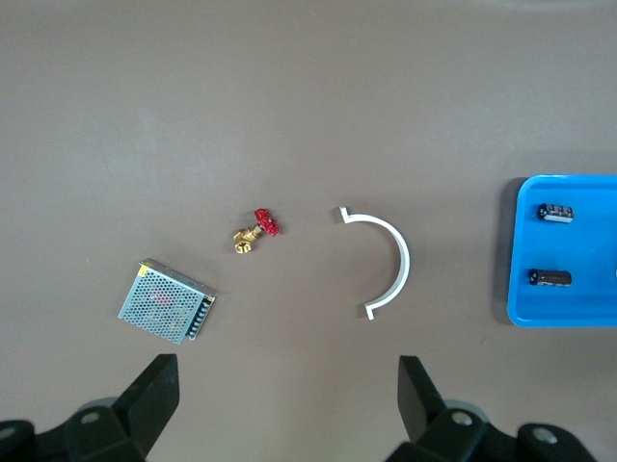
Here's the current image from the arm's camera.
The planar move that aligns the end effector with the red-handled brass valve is 9.6 centimetres to the left and 2.2 centimetres up.
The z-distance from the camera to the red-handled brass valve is 59.6 centimetres.
